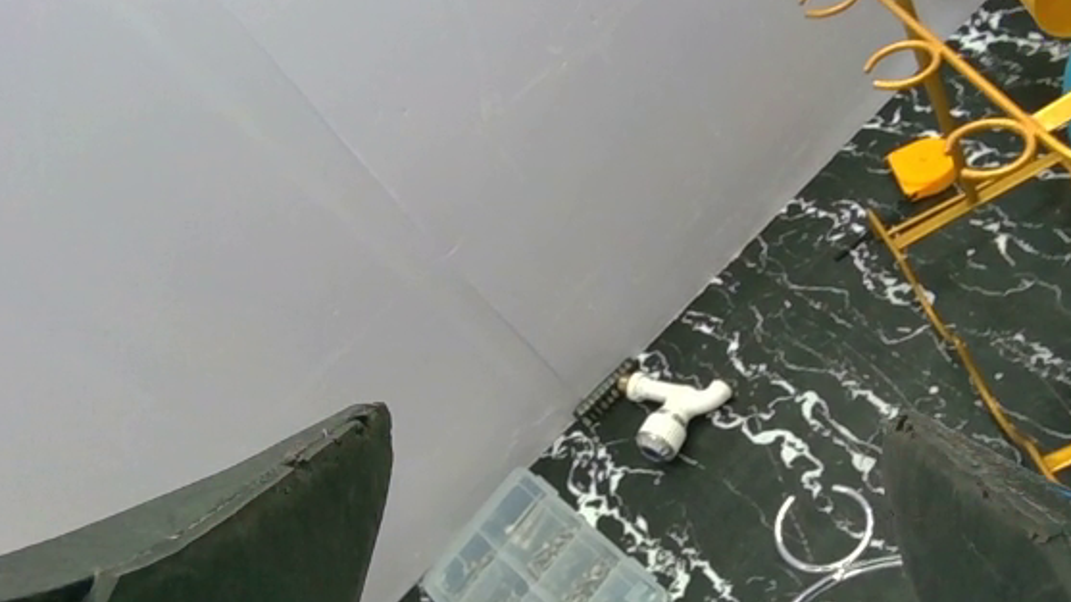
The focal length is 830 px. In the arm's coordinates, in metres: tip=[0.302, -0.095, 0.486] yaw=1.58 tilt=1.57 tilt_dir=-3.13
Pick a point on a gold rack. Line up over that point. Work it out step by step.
Gold rack: at (1054, 118)
Spot straight below the gripper: below the image
Gap right in the image ≈ 0.118 m
Gap up in the image ≈ 0.193 m
Image right, in the arm's axes = (cos(yaw), sin(yaw)) = (cos(1.58), sin(1.58)) = (-0.009, 1.000)
Image up, in the arm's axes = (-sin(yaw), cos(yaw)) = (-1.000, -0.009)
Move = gap right × image right + gap up × image up = 0.118 × (-0.009, 1.000) + 0.193 × (-1.000, -0.009) = (-0.194, 0.116) m
New position = tip + move = (0.302, -0.095) + (-0.194, 0.116) = (0.108, 0.021) m
Length of the move = √((-0.194)² + 0.116²) = 0.226 m
Lined up already (within 0.02 m)? 0.226 ≥ 0.02, so no
